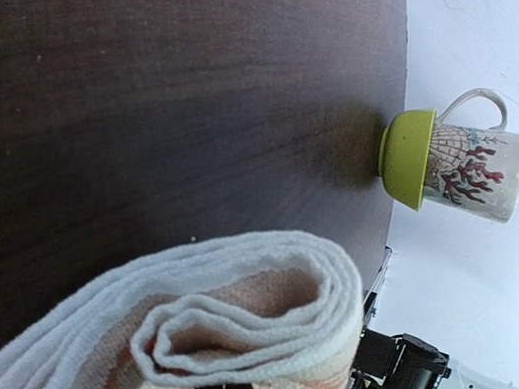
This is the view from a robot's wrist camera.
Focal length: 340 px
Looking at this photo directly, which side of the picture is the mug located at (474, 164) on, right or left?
Right
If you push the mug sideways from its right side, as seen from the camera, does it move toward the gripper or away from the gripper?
Toward the gripper
